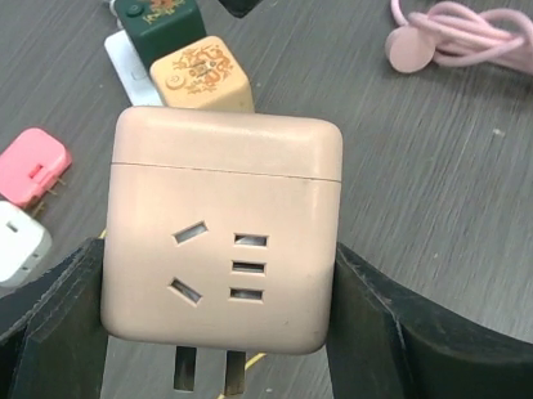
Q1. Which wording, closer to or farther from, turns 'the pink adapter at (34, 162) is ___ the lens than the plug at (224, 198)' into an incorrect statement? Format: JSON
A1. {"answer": "closer to"}

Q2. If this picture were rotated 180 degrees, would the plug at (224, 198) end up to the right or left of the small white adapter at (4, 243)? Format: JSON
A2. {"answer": "left"}

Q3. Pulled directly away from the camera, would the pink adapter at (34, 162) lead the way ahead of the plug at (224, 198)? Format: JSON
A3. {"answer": "yes"}

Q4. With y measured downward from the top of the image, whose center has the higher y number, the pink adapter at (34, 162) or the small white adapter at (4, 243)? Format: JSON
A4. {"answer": "the small white adapter"}

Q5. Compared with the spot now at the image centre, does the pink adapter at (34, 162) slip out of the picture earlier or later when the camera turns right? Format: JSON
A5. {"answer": "earlier"}

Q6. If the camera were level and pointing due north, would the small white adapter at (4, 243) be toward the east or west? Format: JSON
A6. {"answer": "west"}

